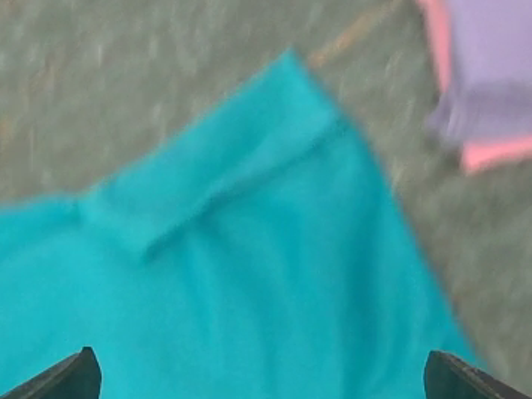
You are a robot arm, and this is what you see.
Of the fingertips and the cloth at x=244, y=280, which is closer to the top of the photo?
The cloth at x=244, y=280 is closer to the top edge than the fingertips.
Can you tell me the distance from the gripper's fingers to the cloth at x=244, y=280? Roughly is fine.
Something like 171 millimetres.
